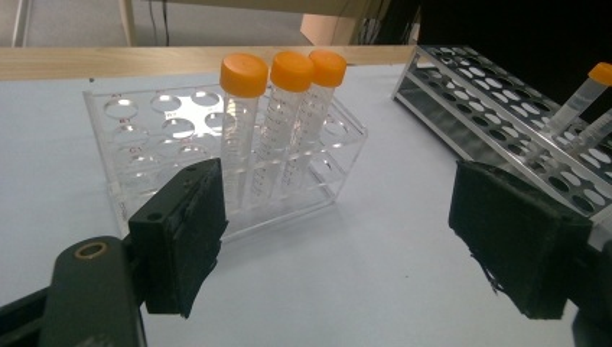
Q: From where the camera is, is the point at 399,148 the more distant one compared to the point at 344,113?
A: Yes.
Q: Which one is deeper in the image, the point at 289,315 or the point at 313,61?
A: The point at 289,315.
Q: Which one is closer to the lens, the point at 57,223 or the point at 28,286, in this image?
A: The point at 28,286.
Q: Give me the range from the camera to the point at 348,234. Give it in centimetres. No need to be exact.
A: 24 cm.
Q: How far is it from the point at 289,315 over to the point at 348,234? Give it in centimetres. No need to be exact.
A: 8 cm.
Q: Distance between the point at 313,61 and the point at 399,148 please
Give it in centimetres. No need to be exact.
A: 20 cm.
